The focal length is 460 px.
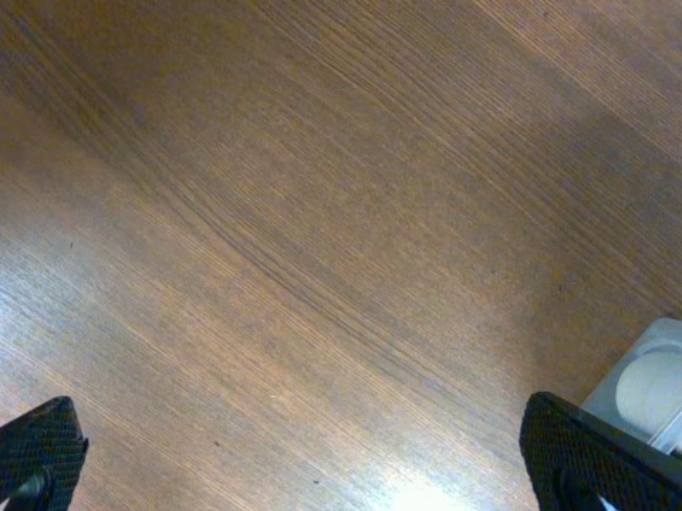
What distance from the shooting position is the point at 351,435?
38.7cm

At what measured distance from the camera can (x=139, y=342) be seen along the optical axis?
0.38 metres

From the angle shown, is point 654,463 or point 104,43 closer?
point 654,463

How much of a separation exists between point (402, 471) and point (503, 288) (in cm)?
17.5

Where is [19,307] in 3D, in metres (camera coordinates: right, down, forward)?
(-0.272, 0.044, 0.368)

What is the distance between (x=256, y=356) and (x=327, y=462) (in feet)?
0.36

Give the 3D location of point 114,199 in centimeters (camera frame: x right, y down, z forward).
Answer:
(-18.5, -4.6, 36.4)

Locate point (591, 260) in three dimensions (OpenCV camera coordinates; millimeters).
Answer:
(199, 4, 382)

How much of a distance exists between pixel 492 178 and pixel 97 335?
1.143 ft

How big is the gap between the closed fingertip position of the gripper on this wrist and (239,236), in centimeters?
28.9

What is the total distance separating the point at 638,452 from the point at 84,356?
1.326ft

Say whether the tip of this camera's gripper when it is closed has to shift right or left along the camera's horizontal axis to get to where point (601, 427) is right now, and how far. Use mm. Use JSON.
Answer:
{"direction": "right", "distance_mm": 51}

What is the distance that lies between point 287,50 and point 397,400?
11.68 inches

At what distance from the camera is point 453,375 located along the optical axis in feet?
1.27

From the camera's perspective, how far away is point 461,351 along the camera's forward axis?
15.14 inches

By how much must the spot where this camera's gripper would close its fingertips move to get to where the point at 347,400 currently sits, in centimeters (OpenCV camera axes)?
(1.3, 8.7, 29.0)

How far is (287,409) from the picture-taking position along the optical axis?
384 mm

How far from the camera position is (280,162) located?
0.37m

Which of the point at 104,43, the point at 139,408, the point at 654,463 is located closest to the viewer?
the point at 654,463

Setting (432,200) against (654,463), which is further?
(432,200)

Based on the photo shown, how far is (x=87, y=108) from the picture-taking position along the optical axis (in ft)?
1.17

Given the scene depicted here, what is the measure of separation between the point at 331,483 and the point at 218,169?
0.917ft

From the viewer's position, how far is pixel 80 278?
0.37 meters

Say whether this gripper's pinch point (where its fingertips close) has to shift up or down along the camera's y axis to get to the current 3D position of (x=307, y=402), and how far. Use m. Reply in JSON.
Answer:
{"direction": "down", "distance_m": 0.089}

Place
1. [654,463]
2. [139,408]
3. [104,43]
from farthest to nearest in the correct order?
[139,408] > [104,43] > [654,463]

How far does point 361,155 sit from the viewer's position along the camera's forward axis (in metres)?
0.37

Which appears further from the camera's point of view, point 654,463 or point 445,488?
point 445,488
